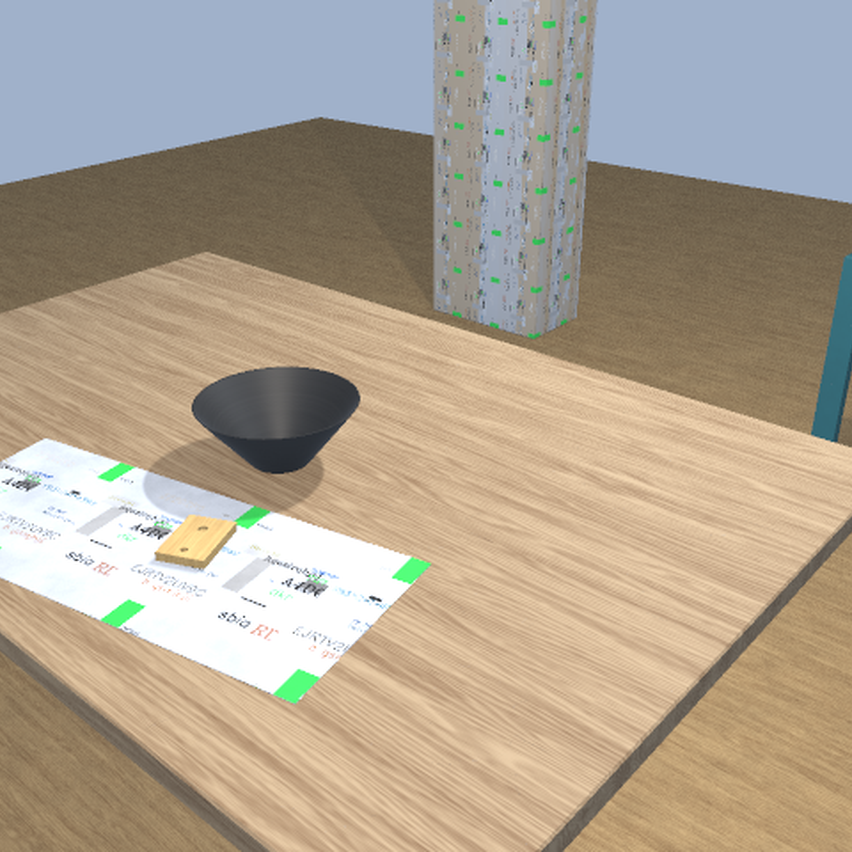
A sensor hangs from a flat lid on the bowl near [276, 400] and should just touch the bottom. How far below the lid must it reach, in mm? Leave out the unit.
66
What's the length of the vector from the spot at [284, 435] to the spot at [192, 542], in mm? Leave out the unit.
229
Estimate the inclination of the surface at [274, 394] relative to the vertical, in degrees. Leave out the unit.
39
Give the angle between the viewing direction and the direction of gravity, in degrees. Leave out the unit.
63
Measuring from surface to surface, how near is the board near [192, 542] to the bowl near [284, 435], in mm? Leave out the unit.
83
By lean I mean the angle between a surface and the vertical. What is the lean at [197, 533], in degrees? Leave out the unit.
88
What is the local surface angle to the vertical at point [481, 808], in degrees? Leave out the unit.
90
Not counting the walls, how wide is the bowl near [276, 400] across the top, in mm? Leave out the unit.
177
